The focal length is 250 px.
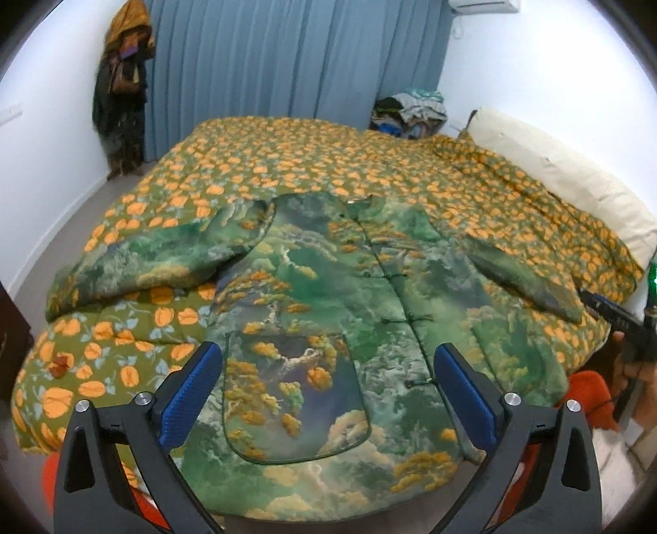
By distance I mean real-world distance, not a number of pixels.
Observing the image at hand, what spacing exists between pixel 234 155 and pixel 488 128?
1.734 m

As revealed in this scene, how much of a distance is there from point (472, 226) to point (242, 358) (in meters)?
0.782

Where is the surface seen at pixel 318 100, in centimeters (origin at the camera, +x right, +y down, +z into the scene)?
(-7.2, -165.4, 203.3)

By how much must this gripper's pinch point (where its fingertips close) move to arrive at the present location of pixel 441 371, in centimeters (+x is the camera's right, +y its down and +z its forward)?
(5.2, 1.0, -3.1)

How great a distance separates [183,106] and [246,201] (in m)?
2.248

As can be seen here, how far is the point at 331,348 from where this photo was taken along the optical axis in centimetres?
27.8

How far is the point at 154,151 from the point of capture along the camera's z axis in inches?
76.36

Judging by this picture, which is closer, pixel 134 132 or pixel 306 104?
pixel 134 132

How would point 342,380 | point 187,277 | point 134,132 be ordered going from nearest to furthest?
1. point 342,380
2. point 187,277
3. point 134,132

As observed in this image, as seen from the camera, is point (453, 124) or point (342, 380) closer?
point (342, 380)

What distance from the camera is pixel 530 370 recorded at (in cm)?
28.2

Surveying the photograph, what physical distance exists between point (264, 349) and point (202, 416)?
101 mm

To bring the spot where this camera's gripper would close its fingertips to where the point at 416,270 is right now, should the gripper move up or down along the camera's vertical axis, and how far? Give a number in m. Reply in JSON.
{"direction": "up", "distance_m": 0.040}

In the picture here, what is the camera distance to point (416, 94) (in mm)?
2011

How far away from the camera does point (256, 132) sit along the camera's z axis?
1151 millimetres

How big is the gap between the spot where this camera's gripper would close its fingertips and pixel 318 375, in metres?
0.138

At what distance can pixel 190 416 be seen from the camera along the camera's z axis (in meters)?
0.073

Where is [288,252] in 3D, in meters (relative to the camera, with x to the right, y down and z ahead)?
(-0.062, -0.034, 0.408)

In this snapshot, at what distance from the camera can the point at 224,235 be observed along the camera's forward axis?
413 millimetres

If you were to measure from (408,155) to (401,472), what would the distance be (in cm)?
148.4

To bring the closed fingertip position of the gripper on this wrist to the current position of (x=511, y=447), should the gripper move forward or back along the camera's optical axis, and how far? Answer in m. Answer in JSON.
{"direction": "back", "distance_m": 0.087}

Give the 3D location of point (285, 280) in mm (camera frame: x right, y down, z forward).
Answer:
(-58, 11, 361)

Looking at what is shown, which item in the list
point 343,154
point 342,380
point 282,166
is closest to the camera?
point 342,380

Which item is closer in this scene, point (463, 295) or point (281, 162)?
point (463, 295)

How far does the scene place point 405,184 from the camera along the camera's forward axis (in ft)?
2.909

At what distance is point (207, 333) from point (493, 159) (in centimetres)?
155.3

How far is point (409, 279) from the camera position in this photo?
1.357 feet
